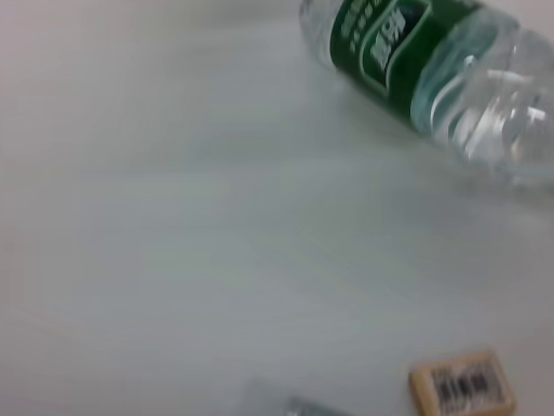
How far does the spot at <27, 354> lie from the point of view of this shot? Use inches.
I'd say 10.4 in.
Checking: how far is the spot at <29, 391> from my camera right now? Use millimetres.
The camera is 254 mm from the spot at <29, 391>.
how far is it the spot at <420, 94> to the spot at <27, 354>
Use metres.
Around 0.195 m, point to point.
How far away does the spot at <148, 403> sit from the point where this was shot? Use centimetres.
It's roughly 24.8 cm from the lens.
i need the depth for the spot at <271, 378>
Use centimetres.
It's roughly 24.9 cm from the lens.
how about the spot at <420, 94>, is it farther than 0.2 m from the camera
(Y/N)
Y
